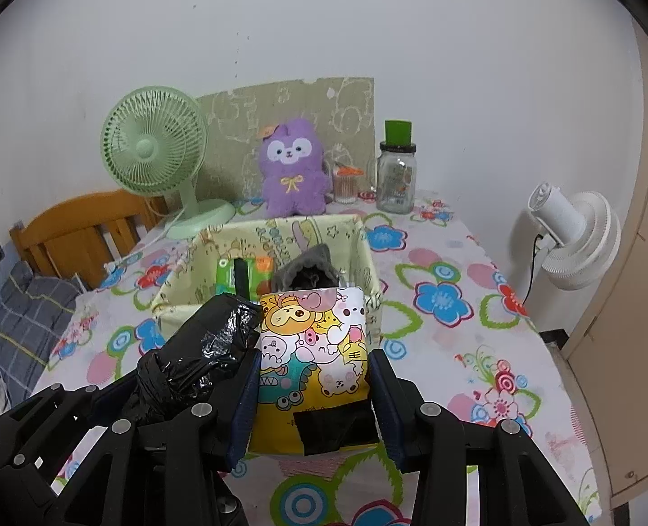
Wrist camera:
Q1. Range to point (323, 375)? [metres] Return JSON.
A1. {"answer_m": 0.10}

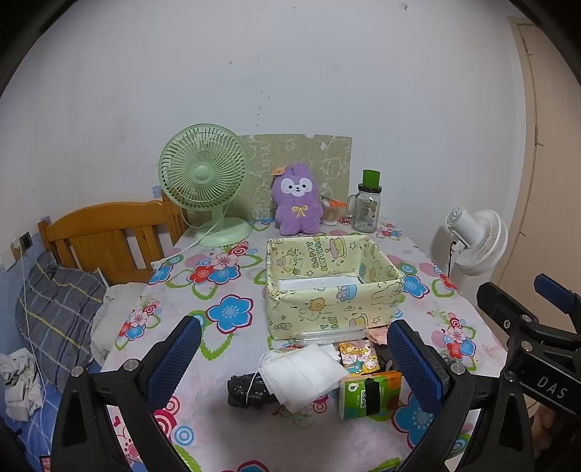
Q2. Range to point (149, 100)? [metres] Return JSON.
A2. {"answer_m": 0.49}

